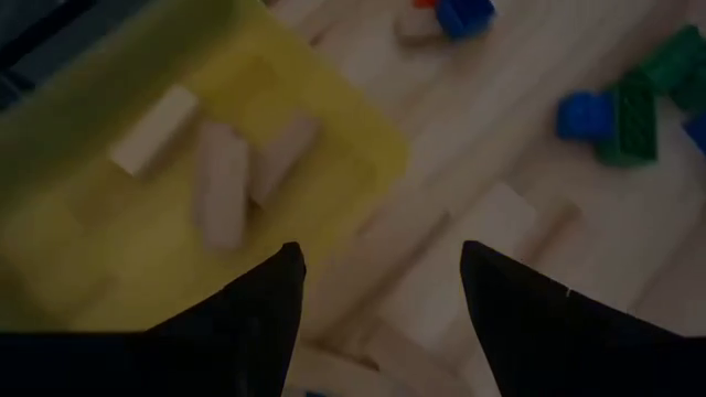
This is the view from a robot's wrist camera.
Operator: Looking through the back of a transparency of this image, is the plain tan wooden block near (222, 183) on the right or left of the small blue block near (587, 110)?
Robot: Right
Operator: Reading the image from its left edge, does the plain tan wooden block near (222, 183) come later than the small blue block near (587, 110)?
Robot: No
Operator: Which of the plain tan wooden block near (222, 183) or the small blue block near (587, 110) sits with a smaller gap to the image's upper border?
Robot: The small blue block
